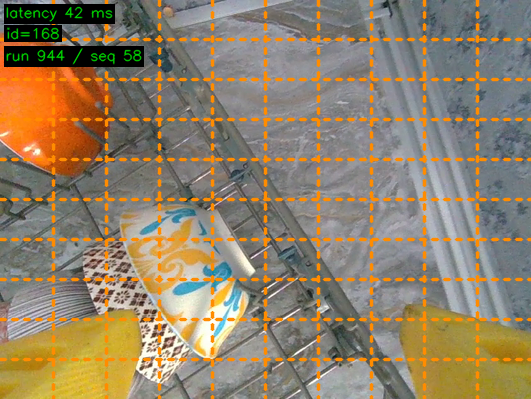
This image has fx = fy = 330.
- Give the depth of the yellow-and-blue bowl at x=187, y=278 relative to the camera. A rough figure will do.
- Roughly 179 millimeters.
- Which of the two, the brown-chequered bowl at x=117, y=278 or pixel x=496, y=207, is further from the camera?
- It's pixel x=496, y=207.
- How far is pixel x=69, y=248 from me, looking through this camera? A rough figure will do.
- It's 335 millimeters away.
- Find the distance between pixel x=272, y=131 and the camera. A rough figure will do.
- Around 340 millimeters.
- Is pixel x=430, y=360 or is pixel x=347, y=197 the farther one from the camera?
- My answer is pixel x=347, y=197.
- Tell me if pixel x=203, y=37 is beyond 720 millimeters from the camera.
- no
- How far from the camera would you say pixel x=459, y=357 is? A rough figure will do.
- Maybe 67 millimeters.
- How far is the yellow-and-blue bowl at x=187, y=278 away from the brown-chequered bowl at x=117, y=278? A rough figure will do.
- Somewhere around 40 millimeters.
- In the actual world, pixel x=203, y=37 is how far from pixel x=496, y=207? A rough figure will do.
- I get 359 millimeters.
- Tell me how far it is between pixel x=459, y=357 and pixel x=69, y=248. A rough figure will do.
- Somewhere around 364 millimeters.
